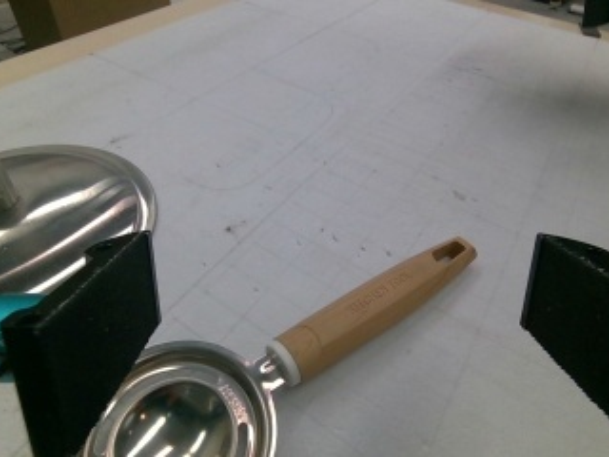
Out of the surface at (x=575, y=128) and the surface at (x=46, y=157), which is closer in?
The surface at (x=46, y=157)
Estimate how far from the lens the surface at (x=377, y=296) is. No need to be exact.
185 millimeters
Is the separation between the handle at (x=375, y=307) and the camera under 400 millimeters?
Yes
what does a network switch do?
forwards data between devices on a network
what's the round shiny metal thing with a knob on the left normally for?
covering a pot or pan
the surface at (x=598, y=320) or the surface at (x=387, y=372) nearer to camera
The surface at (x=598, y=320)
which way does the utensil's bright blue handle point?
The utensil's handle is brown, not blue, and it points up and to the right.
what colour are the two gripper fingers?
The gripper fingers are black.
